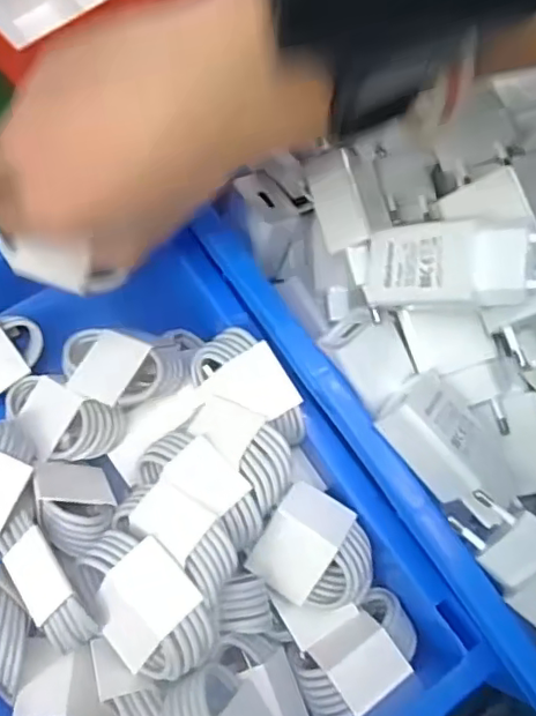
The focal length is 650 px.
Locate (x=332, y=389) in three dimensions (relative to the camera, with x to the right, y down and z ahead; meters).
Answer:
(0.028, 0.014, 0.305)

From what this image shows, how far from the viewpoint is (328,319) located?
0.333 meters

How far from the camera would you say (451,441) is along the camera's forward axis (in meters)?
0.286

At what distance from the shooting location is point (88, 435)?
1.060ft

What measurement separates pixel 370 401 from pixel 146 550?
0.400ft

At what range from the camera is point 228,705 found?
0.278 meters

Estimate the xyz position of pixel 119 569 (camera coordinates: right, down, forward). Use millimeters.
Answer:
(-65, 90, 274)

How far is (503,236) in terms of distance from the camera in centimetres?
26.6

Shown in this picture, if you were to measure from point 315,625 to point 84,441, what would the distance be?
14.7 cm

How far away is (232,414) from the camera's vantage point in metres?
0.311

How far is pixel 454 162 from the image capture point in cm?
32.2

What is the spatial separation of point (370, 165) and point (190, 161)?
0.127 meters

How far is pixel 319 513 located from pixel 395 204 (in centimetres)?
15.8

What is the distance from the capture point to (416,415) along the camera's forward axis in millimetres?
283

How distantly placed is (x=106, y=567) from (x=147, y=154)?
0.563 feet

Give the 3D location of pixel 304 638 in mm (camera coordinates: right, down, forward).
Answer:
(16, 138, 326)

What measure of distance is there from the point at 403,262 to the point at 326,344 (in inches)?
2.06

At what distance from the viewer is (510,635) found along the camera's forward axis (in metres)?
0.282
